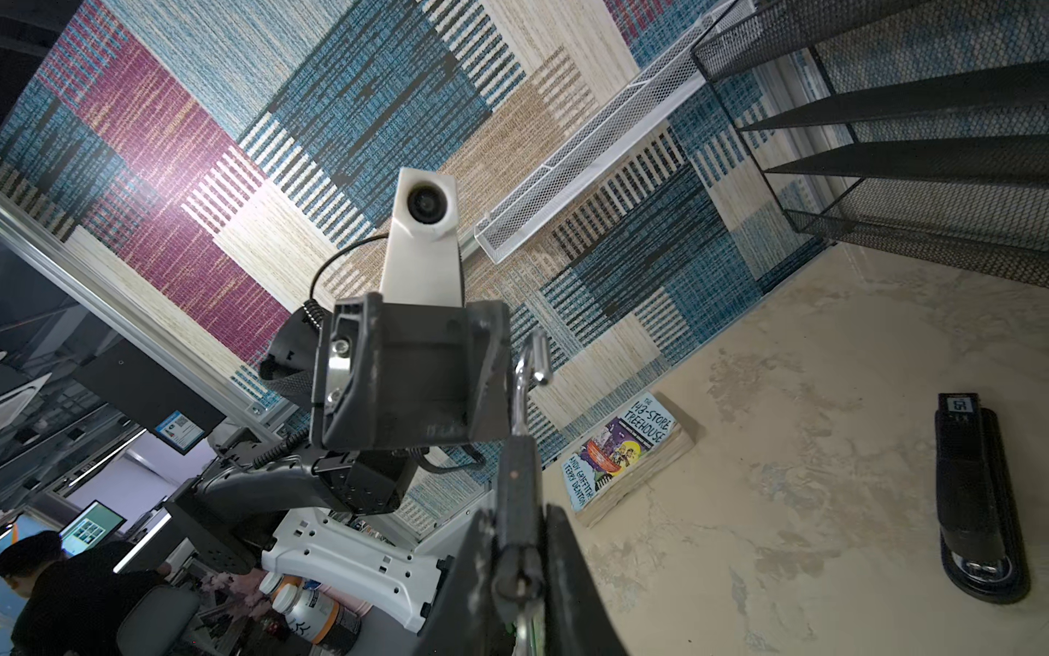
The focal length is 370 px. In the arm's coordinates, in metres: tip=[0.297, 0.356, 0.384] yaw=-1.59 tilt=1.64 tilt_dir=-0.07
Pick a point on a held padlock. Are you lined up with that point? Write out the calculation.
Held padlock: pixel (518, 499)
Spot straight below the gripper: (514, 534)
Gap right in the picture: about 0.009 m
Gap up in the picture: about -0.003 m
Picture right, in the arm's axes = (cos(yaw), sin(yaw)) = (cos(-1.59), sin(-1.59)) = (-0.019, -1.000)
Picture up, in the arm's axes = (-sin(yaw), cos(yaw)) = (1.000, -0.019)
Move = gap right * picture right + gap up * picture up = 0.009 * (-0.019, -1.000) + (-0.003) * (1.000, -0.019) = (-0.003, -0.009) m
Target = tip + move = (0.297, 0.356) + (-0.003, -0.009) = (0.294, 0.347) m
Distance to move = sqrt((-0.003)^2 + (-0.009)^2) = 0.009 m
Lined up (within 0.02 m)? 0.009 < 0.02, so yes
